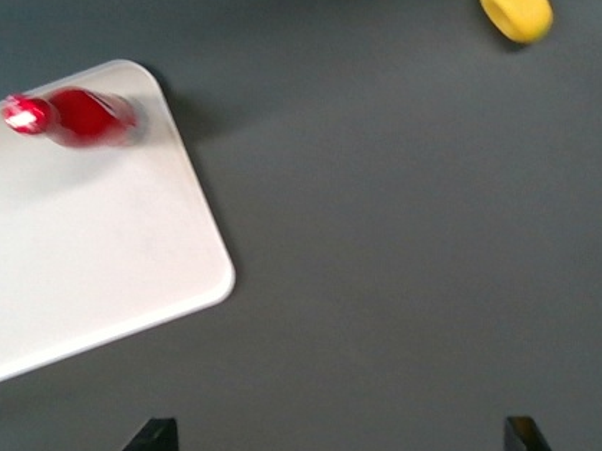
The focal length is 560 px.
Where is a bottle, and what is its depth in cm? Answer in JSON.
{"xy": [71, 115], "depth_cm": 43.0}
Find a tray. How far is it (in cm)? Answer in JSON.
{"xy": [49, 250], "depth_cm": 58.1}
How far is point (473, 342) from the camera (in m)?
0.623
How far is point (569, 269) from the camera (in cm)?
61.5
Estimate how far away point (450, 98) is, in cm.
58.0
